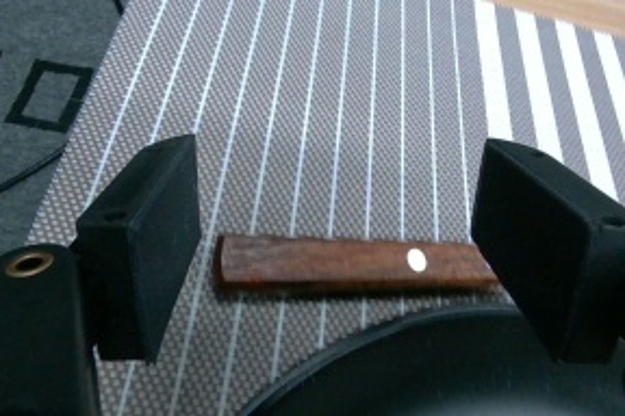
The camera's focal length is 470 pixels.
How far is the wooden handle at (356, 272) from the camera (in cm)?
14.1
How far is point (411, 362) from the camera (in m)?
0.12
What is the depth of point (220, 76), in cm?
18.0
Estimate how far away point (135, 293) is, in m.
0.07
